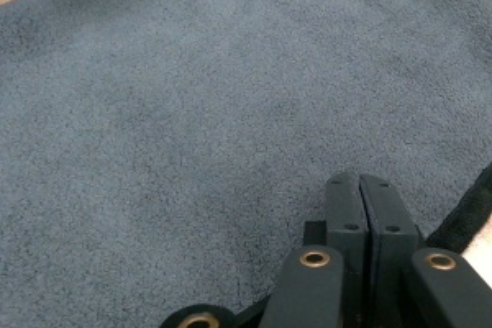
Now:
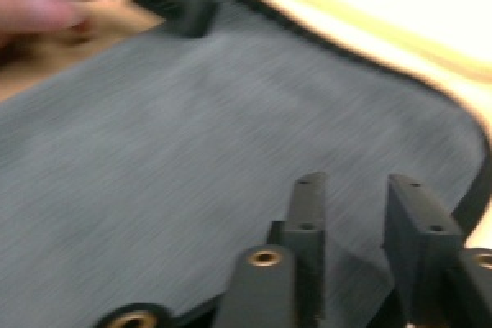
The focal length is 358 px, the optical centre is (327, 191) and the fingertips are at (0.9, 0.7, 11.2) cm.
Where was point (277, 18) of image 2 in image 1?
out of view
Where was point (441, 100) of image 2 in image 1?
out of view
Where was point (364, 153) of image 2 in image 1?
[432, 61]
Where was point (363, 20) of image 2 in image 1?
out of view
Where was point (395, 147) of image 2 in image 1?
[465, 56]
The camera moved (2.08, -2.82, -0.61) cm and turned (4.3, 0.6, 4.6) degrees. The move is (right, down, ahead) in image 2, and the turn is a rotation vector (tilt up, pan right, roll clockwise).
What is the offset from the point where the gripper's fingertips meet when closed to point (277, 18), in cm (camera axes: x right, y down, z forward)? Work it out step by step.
Match in image 1: out of view, so can't triangulate
Depth ≈ 20.3 cm
Right of the camera = (x − centre x) × depth ÷ focal length = (277 − 327) × 20.3 ÷ 358 = -2.8 cm
Down from the camera = (y − centre y) × depth ÷ focal length = (18 − 191) × 20.3 ÷ 358 = -9.8 cm
From the fingertips = (right, down, depth) − fingertips = (-2.8, -9.8, 20.3) − (0.9, 0.7, 11.2) = (-3.7, -10.5, 9.1) cm
Would the fingertips close on that exact spot? no
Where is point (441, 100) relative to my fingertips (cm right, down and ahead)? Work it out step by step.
Match in image 1: out of view, so can't triangulate
Depth ≈ 17.0 cm
Right of the camera = (x − centre x) × depth ÷ focal length = (441 − 327) × 17.0 ÷ 358 = 5.4 cm
Down from the camera = (y − centre y) × depth ÷ focal length = (100 − 191) × 17.0 ÷ 358 = -4.3 cm
From the fingertips = (right, down, depth) − fingertips = (5.4, -4.3, 17.0) − (0.9, 0.7, 11.2) = (4.5, -5.0, 5.8) cm
Would the fingertips close on that exact spot? no
